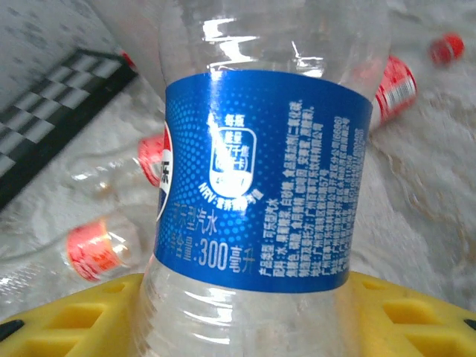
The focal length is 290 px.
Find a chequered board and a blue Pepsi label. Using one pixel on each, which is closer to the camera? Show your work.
Chequered board: at (48, 114), depth ≈ 48.9 cm
Blue Pepsi label: at (258, 216), depth ≈ 6.2 cm
Comparison: 6.2 < 48.9
Answer: blue Pepsi label
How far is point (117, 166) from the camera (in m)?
0.368
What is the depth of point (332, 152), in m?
0.067
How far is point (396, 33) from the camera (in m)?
0.409
